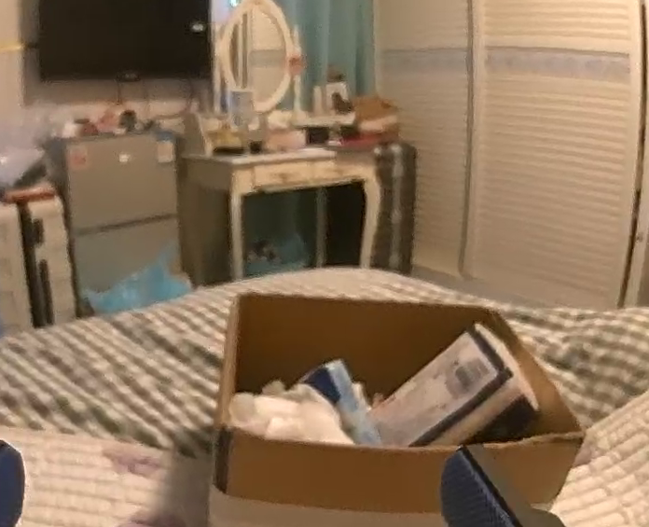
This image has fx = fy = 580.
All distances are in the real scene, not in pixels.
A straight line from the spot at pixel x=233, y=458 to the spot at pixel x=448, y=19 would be 2.7 m long.
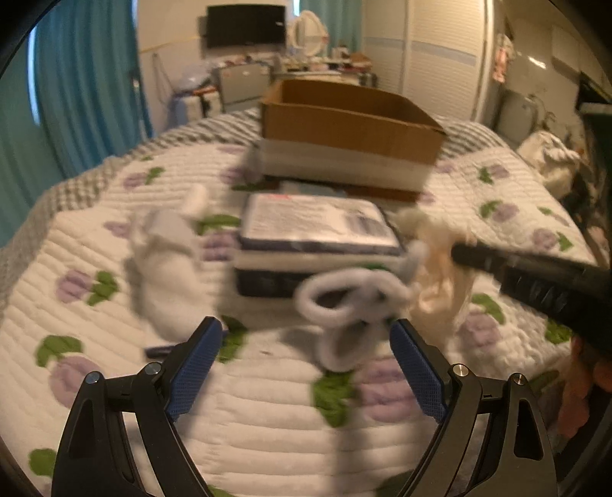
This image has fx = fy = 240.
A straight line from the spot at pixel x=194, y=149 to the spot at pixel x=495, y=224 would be 0.5 m long.
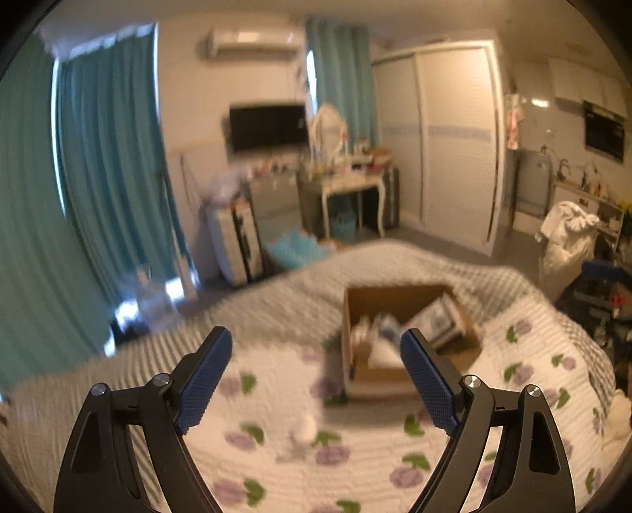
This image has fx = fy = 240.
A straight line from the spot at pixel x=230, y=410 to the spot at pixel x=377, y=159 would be 2.4 m long.
